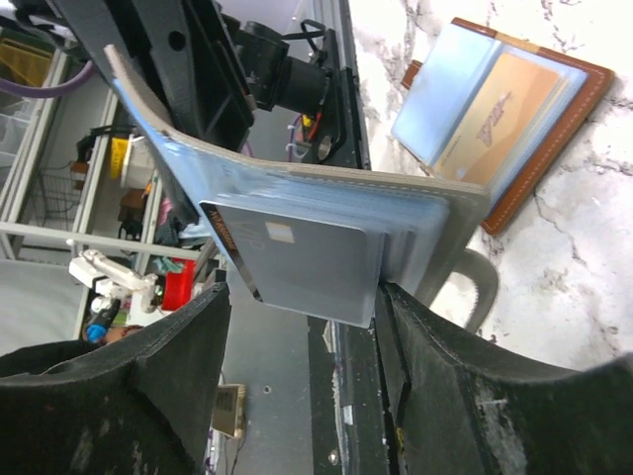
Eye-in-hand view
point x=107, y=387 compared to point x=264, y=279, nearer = point x=107, y=387
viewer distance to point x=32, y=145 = 2.0 m
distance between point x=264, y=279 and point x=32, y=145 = 2.4 m
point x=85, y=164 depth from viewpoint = 2.2 m
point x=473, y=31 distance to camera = 0.3 m
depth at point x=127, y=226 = 2.3 m
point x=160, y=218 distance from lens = 2.2 m
